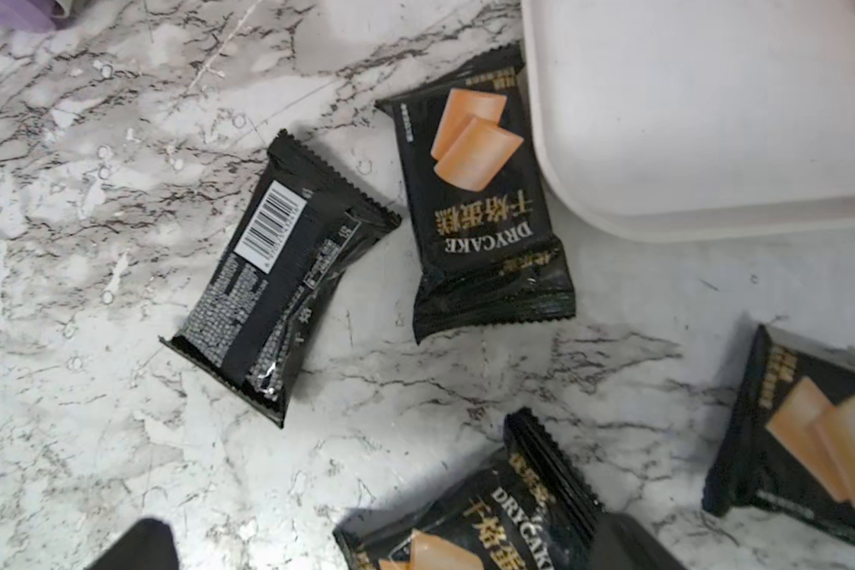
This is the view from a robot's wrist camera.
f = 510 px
Moving the black cookies away from the photo's centre by pushing: which side is the pusher on, right or left?

Right

Which way should the wrist camera pan, right or left, to push the black cookies out of the image soonest?

Right

